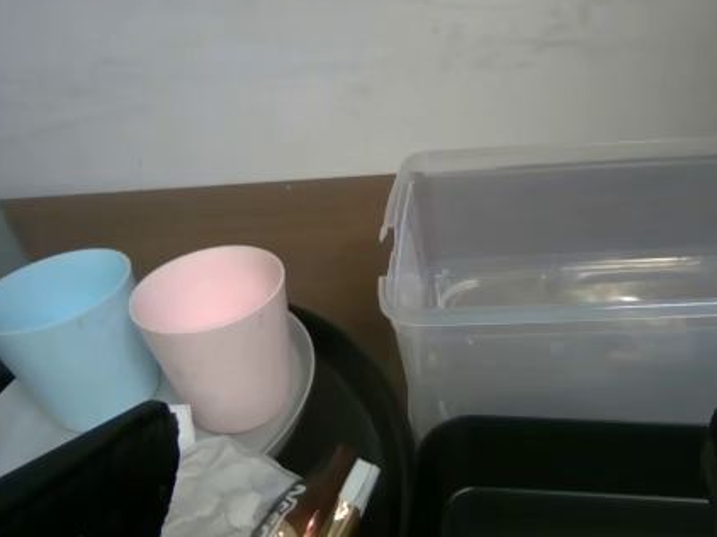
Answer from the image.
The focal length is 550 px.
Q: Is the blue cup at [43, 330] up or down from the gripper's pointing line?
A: Down.
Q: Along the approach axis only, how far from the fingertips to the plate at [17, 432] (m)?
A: About 0.163 m.
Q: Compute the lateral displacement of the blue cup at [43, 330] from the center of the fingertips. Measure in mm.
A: 190 mm left.
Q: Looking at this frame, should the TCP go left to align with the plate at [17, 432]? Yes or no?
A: Yes.
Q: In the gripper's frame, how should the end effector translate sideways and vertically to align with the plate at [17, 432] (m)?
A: 0.241 m left, 0.164 m down.
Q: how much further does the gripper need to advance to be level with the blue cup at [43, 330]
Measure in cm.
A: About 14.6 cm.
